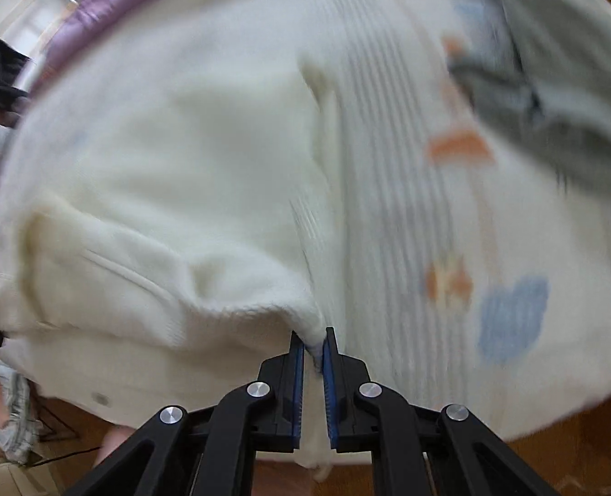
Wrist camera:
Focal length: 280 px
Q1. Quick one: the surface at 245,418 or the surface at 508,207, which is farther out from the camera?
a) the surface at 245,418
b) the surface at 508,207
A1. b

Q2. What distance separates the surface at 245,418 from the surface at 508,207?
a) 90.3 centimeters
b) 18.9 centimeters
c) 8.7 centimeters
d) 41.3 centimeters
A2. b

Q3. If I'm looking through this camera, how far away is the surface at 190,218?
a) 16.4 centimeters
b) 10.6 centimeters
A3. a

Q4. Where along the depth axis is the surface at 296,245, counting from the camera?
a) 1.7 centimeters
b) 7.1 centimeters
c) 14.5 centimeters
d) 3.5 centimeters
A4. c

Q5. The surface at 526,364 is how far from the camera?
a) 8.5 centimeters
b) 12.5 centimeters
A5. b

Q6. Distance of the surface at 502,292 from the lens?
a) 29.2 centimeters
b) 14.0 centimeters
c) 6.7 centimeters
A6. b

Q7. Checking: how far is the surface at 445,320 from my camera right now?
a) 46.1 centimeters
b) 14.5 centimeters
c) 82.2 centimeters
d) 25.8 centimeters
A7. b

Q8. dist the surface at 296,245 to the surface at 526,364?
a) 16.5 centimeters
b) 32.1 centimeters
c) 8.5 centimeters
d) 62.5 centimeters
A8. a

